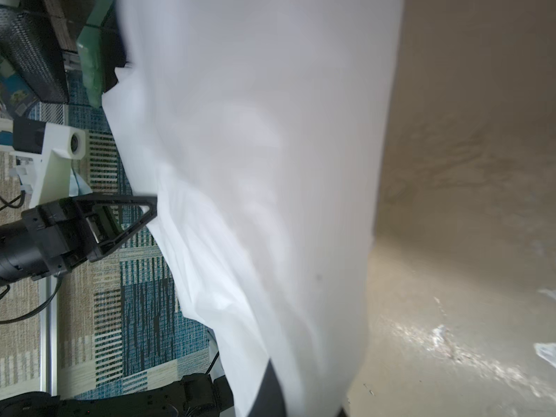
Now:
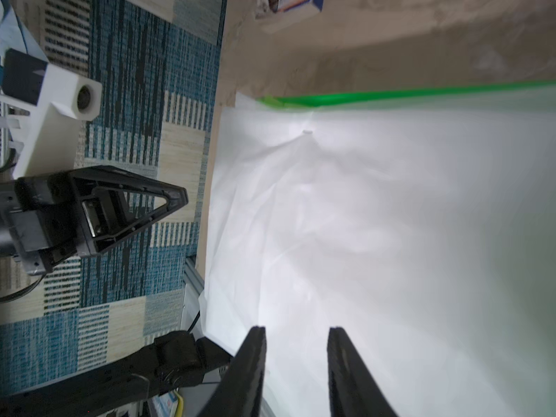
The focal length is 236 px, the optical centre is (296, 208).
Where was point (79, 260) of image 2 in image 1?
[119, 331]
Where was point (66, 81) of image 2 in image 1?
moved
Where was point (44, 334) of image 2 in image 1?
hidden
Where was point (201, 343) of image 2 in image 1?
[217, 384]
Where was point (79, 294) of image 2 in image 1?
[122, 364]
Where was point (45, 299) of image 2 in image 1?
[96, 371]
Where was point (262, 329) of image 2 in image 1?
moved
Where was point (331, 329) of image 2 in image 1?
moved
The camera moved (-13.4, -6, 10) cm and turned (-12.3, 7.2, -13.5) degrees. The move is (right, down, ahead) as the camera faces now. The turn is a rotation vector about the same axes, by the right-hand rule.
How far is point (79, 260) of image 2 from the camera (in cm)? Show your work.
Same point in image 1: (119, 331)
Lens distortion: small, but non-square pixels can throw off triangulation
Depth ≈ 56.9 cm
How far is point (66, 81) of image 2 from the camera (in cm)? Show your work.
Same point in image 1: it moved, so can't triangulate
Depth ≈ 16.5 cm
